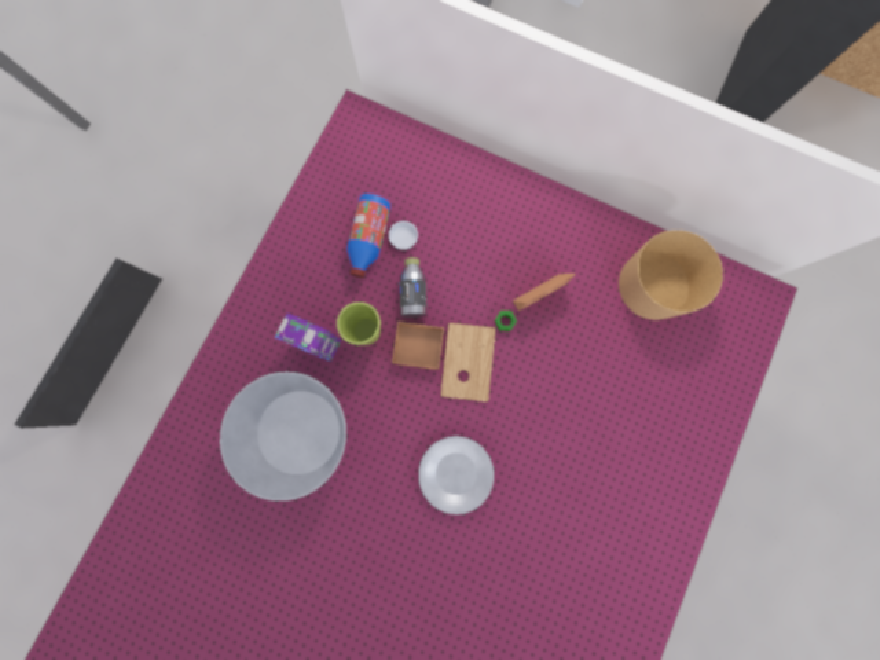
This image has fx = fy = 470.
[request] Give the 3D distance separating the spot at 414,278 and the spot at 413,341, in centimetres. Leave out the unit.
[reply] 13
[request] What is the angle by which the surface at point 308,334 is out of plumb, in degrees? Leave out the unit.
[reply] 90
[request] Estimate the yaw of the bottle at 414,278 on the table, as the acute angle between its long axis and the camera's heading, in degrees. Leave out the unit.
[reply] 2
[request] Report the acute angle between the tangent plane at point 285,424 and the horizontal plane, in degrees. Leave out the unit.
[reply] 0
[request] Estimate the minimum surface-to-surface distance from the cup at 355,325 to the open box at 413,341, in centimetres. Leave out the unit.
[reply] 3
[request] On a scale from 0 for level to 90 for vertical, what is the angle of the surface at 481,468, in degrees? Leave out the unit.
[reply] 25
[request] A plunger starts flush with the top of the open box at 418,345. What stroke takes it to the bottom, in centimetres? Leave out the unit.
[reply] 3
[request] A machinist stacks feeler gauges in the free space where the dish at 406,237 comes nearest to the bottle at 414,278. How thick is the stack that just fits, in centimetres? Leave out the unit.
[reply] 3
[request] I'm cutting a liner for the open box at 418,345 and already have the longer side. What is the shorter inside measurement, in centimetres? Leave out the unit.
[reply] 8
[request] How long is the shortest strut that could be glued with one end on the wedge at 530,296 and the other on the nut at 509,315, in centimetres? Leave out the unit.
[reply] 2
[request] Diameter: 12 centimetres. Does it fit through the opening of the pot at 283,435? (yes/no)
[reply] Yes.
